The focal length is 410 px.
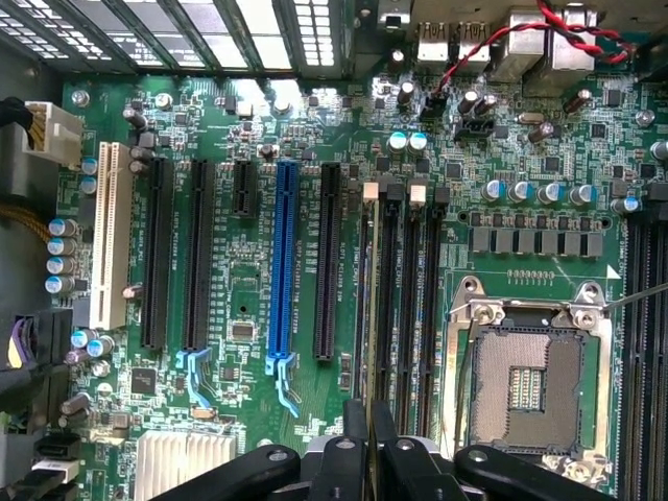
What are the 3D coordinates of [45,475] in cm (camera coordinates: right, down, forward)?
(-13.4, 10.2, 18.9)

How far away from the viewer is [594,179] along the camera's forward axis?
19.2 centimetres

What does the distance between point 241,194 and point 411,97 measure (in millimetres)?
93

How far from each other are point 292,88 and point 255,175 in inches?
1.85

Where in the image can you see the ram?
(368, 304)

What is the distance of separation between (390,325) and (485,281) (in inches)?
1.94

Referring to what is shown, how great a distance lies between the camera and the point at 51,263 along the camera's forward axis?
0.631 ft

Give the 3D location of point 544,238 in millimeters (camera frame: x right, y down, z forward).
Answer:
(97, -8, 188)

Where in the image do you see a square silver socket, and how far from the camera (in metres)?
(527, 382), 0.191 metres

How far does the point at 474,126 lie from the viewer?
0.190 m

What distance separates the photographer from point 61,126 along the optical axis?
0.182 metres

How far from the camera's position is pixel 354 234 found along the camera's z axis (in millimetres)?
196

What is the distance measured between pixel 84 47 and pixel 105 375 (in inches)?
5.96

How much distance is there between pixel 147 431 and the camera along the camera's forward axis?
0.644 feet

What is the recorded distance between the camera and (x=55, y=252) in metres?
0.192

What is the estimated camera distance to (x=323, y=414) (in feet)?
0.642
